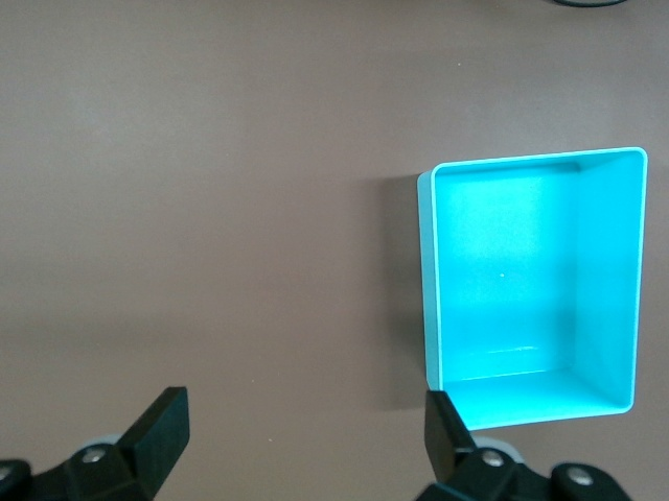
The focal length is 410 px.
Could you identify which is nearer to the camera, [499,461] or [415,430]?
[499,461]

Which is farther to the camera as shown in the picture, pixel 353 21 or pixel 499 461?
pixel 353 21

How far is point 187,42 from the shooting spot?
1.596 feet

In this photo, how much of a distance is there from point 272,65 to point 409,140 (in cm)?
19.5

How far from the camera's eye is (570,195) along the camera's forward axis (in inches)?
21.28

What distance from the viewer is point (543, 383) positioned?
0.548m

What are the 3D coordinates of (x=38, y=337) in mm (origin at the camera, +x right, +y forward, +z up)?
(-404, 541, -116)

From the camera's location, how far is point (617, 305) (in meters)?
0.481

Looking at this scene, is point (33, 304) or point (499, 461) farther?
point (33, 304)

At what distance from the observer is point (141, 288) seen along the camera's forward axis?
536 mm

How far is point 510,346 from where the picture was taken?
0.573 meters

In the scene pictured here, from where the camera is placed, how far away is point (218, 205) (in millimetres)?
522

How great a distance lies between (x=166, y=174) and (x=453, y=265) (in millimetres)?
394

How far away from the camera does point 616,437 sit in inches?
23.98

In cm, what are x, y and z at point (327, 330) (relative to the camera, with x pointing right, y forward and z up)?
(-1.3, 55.9, -10.8)

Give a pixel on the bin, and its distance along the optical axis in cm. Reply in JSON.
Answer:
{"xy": [632, 283], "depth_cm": 45.5}

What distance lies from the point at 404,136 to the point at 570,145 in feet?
0.732

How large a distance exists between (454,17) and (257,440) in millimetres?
628
